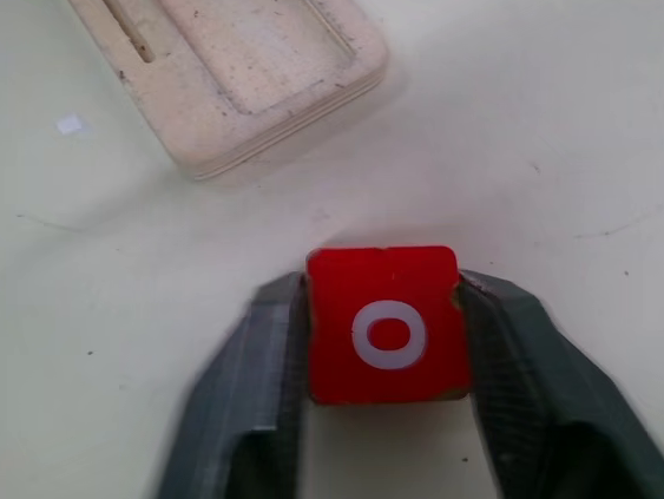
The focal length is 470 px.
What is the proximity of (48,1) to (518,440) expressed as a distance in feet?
0.50

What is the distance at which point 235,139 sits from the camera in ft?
0.35

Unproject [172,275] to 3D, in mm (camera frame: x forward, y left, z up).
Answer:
(106, 36, -6)

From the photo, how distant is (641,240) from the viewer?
4.37 inches

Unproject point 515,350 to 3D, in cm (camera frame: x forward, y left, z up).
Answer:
(6.7, -2.7, -1.5)

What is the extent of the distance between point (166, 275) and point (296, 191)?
0.04m

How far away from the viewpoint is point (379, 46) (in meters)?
0.12

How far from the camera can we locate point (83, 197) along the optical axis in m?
0.11

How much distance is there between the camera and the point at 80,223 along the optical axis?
110 millimetres

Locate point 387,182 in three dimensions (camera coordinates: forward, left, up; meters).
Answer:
(0.114, -0.014, 0.016)

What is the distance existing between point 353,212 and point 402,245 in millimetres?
14

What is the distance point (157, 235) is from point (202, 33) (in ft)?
0.17

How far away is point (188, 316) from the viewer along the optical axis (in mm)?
104

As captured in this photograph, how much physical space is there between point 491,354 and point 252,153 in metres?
0.07

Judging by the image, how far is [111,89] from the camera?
0.391 feet

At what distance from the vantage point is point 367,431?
9.6 centimetres

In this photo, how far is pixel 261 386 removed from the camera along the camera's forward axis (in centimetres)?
6.4

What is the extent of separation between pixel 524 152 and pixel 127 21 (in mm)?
105
